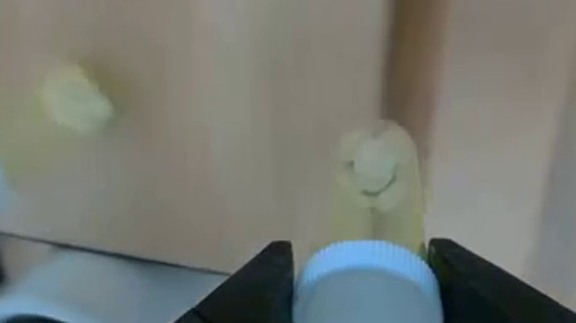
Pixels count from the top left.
[request] Hey, which is nearer the camera, the small pale-yellow medicine bottle at pixel (373, 184) or the spot at (531, 227)?
[reply] small pale-yellow medicine bottle at pixel (373, 184)
[request] What is the distance between the small pale-yellow medicine bottle at pixel (373, 184) and the spot at (531, 227), measured point to point? In cm, please.
[reply] 10.2
[request] How far away does the spot at (2, 256) sit from the point where this was shot? In cm, please.
[reply] 30.2
